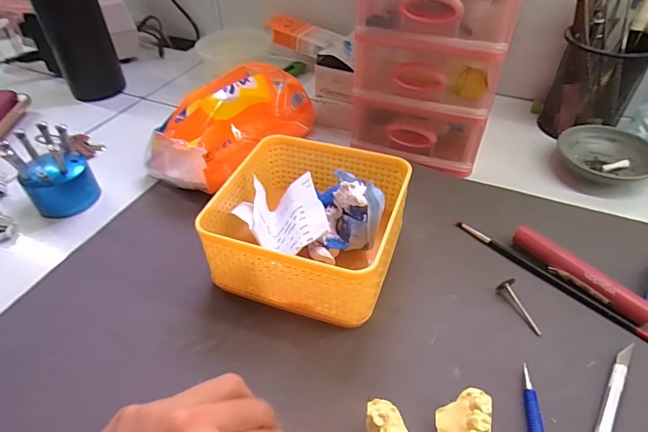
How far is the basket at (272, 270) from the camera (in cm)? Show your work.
Edge pixels: (201, 209), (391, 263)
Physical span ≈ 15.6 cm
Span in the image = √((391 - 201)² + (263 - 209)²) = 198 px
Focal length ≈ 420 px
Distance from the camera = focal length × physical span / span in the image = 420 × 15.6 / 198 = 33.1 cm
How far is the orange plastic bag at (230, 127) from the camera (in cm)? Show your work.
Edge pixels: (150, 175), (300, 83)
Physical span ≈ 18.0 cm
Span in the image = √((300 - 150)² + (175 - 83)²) = 176 px
Distance from the camera = focal length × physical span / span in the image = 420 × 18.0 / 176 = 43.0 cm
